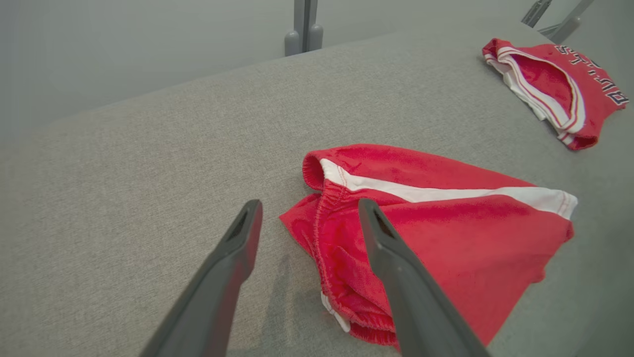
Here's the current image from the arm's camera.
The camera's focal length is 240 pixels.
How far are the red shorts at pixel [446, 233] and the point at [491, 204] from each other?
Answer: Close to 6.4 cm.
Could you work out the distance between the point at [272, 68] and the point at [329, 174]?
Answer: Around 24.6 cm.
Give an estimate of the distance between the point at [72, 341] and the point at [453, 225].
Answer: I get 32.8 cm.
Could you estimate how far the point at [329, 174] is from the camera?
Answer: About 18.2 cm from the camera.
Is it the case that the point at [257, 289] lies farther from the camera than the point at [522, 85]? Yes or no?
Answer: No.
In terms of distance to the camera, which is greater: the red shorts at pixel [446, 233] or the point at [272, 68]?
Answer: The point at [272, 68], I'd say.
Tell me how far into the scene the point at [453, 225] sits, measured from the camera.
Answer: 20.5 cm, roughly.
What distance is the point at [491, 204] from the camera at?
Answer: Estimated at 22.2 cm.
